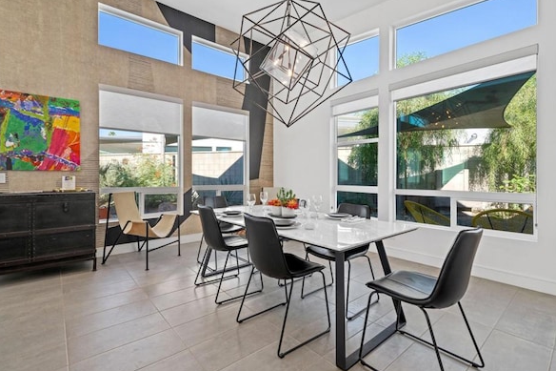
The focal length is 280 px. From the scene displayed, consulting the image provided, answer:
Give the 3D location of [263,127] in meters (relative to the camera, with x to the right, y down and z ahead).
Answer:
(-0.33, -1.28, 6.19)

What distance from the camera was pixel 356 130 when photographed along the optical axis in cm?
498

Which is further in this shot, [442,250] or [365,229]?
[442,250]

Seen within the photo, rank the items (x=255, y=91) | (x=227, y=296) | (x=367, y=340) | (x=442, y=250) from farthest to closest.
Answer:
(x=255, y=91), (x=442, y=250), (x=227, y=296), (x=367, y=340)

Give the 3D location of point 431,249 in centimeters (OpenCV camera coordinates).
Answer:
(214, 89, 399)

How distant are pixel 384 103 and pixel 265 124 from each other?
263 centimetres

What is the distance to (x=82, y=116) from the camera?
154 inches

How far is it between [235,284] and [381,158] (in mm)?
2955

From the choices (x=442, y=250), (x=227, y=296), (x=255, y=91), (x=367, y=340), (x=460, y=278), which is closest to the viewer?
(x=460, y=278)

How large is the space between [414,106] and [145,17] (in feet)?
14.6

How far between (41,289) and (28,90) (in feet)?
8.08

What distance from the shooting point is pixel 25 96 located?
3.46 meters

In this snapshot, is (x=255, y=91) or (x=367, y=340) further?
(x=255, y=91)

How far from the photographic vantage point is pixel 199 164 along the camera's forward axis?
522 cm

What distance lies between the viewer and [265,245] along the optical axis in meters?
2.05

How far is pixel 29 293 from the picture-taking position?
2851mm

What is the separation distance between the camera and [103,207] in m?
4.13

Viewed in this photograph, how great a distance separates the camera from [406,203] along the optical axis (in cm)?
439

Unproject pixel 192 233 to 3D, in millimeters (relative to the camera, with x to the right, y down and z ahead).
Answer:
(-1565, 870, 5151)

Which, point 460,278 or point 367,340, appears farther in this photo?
point 367,340

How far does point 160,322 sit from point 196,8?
4797mm

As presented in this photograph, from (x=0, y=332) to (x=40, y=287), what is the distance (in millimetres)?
943

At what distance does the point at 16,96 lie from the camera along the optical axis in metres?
3.41
